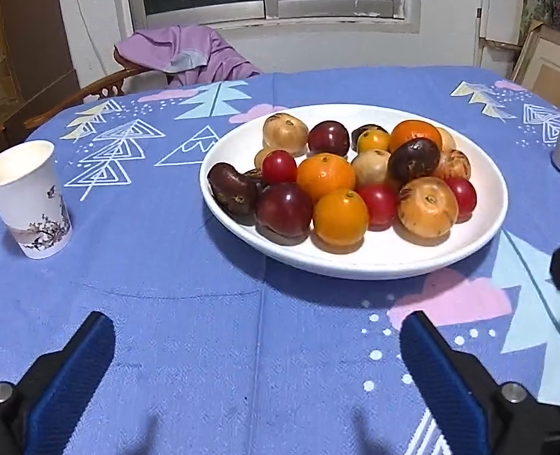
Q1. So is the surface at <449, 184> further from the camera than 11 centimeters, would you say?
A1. Yes

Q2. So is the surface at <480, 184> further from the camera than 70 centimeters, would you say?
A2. No

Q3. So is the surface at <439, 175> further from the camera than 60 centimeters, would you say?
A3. No

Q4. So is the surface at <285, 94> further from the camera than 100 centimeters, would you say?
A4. No

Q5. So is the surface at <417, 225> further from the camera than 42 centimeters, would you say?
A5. No

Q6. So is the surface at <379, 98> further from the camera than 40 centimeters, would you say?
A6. Yes

